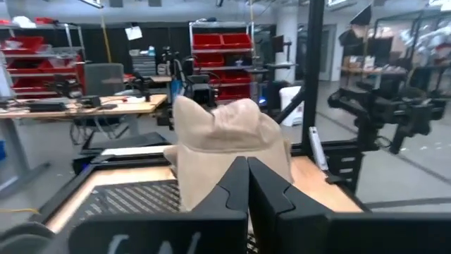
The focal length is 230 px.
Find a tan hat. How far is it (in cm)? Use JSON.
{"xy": [230, 132], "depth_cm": 28.3}
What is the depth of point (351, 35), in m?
4.813
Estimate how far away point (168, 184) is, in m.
0.406
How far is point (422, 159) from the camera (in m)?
2.668
